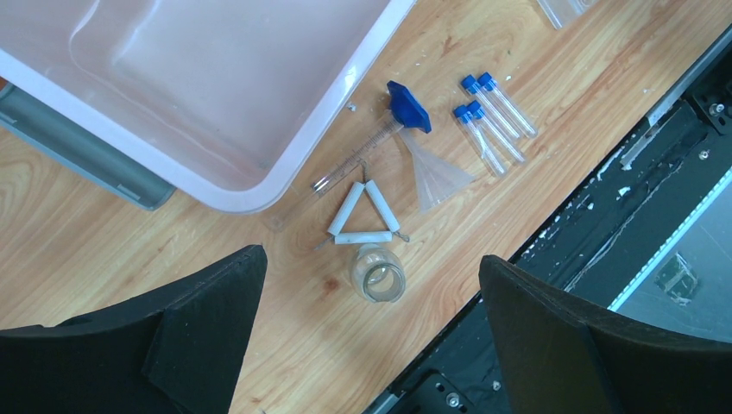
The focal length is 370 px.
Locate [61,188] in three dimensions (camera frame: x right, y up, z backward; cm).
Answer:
(-26.8, 1.9, -31.8)

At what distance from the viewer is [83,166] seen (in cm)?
20.3

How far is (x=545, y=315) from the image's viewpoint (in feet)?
0.298

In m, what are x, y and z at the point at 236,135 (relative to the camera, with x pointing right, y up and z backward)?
(-0.123, 0.068, -0.337)

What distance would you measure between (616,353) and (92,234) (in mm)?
388

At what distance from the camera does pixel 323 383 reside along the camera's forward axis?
366 mm

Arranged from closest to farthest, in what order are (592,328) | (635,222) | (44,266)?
(592,328)
(44,266)
(635,222)

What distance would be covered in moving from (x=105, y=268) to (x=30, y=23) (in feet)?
0.638

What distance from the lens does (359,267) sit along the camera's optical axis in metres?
0.299

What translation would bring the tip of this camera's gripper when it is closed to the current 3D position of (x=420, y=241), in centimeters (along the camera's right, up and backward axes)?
(4.9, -1.3, -22.5)

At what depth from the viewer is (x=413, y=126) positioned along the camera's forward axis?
0.338 meters

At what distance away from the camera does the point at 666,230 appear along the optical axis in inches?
16.46

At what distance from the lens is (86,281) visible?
0.325m

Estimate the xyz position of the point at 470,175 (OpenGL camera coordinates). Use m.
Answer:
(0.099, 0.036, -0.378)

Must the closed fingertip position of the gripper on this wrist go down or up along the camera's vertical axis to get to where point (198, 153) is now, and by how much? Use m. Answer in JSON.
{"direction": "up", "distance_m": 0.058}

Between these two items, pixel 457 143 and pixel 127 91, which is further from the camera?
pixel 457 143

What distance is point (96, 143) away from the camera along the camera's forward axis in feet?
0.681

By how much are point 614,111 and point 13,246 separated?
1.945ft

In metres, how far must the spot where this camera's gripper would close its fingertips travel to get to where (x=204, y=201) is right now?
0.107

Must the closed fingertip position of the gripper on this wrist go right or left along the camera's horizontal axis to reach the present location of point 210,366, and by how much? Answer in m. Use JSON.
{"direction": "left", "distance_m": 0.044}

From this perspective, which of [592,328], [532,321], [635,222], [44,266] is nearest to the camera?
[592,328]

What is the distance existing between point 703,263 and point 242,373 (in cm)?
52.4

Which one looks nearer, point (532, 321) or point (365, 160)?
point (532, 321)

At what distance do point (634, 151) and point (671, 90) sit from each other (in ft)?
0.287

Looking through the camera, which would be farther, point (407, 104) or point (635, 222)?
point (635, 222)

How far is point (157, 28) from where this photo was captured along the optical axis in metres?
0.320

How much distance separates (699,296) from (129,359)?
0.565 meters
